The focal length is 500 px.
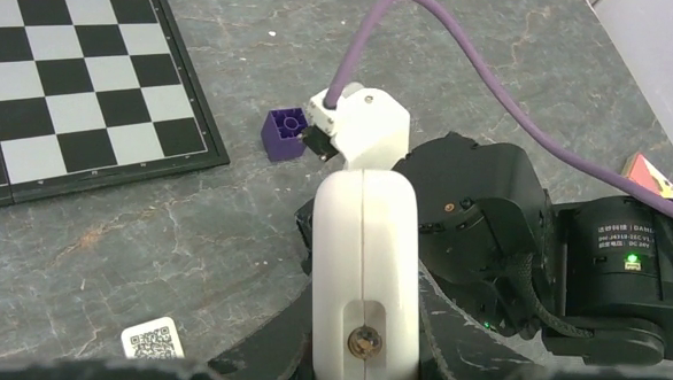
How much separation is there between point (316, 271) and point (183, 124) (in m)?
0.386

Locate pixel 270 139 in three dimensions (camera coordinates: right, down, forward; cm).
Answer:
(-6.0, -4.6, 46.6)

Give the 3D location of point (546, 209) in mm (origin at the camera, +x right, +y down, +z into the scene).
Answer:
(109, 10, 248)

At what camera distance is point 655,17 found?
31.93 inches

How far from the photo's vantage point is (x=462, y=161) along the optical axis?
9.04 inches

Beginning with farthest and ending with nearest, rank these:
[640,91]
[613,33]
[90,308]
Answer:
[613,33] > [640,91] > [90,308]

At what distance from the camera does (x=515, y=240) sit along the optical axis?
22.4 cm

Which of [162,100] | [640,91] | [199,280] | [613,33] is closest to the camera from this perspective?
[199,280]

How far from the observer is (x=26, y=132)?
0.391m

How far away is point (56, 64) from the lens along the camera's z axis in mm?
426

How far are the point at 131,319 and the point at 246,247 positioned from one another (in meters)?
0.104

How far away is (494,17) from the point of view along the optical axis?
0.736m

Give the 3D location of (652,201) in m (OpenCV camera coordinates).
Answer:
(0.162, 0.006, 0.239)

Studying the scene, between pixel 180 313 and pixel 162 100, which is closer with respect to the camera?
pixel 180 313

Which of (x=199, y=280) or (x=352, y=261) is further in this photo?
(x=199, y=280)

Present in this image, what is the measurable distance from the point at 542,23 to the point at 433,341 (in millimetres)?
823

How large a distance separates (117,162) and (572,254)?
1.109 ft

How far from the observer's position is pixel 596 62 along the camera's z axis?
79.0cm

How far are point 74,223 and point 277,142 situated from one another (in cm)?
17.2

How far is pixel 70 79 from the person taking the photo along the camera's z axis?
0.424m

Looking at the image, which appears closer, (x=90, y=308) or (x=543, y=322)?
(x=543, y=322)

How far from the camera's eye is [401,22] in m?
0.648

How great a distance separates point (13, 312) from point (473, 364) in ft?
1.223
